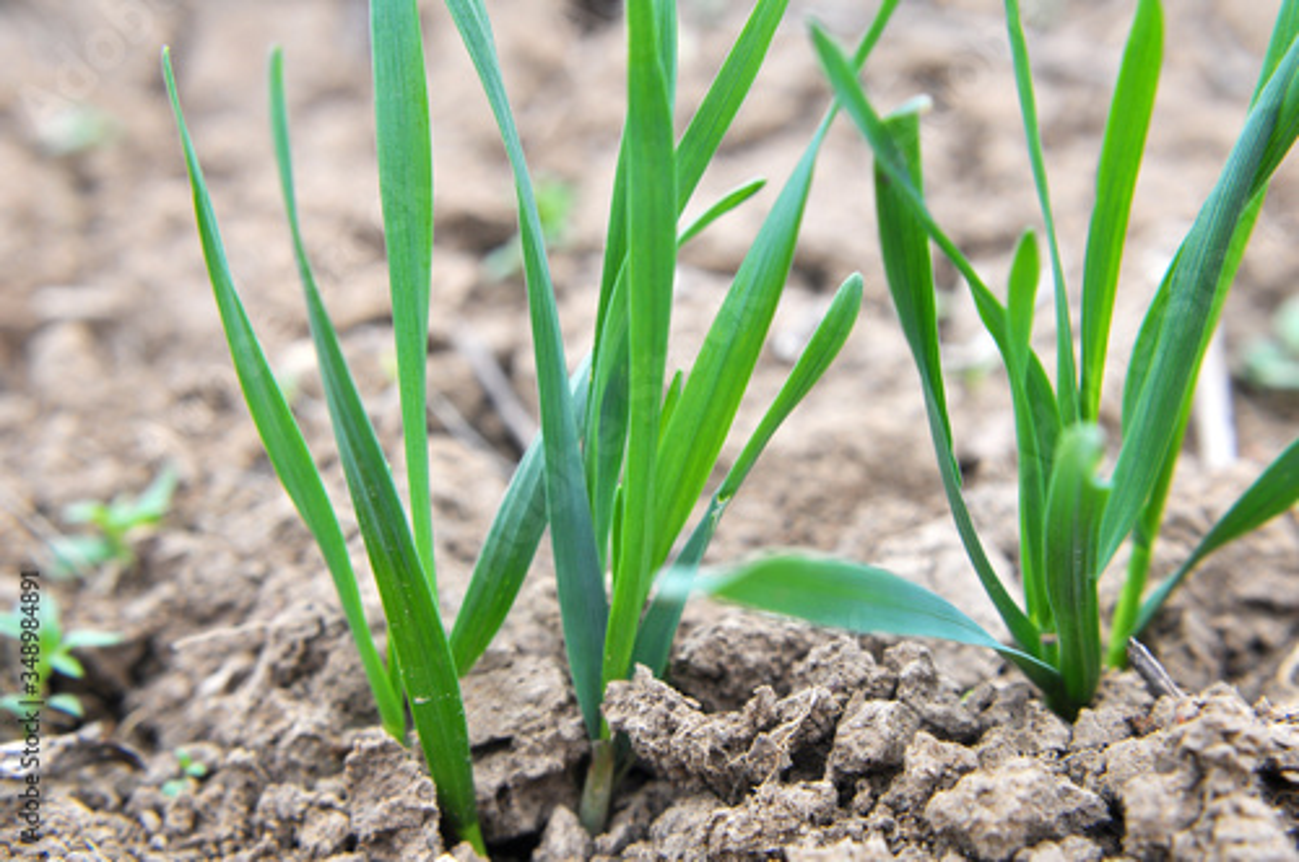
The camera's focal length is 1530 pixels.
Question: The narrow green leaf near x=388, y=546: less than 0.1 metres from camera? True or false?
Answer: false

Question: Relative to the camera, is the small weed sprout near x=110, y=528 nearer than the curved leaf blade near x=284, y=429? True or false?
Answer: false

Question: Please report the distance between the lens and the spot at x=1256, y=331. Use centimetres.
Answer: I'd estimate 41.7 centimetres.

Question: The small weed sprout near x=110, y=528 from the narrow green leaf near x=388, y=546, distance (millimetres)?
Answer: Approximately 143 millimetres.

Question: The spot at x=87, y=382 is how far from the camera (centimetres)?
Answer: Estimated at 41.0 centimetres.

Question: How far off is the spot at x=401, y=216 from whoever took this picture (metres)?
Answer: I'd estimate 0.213 metres.

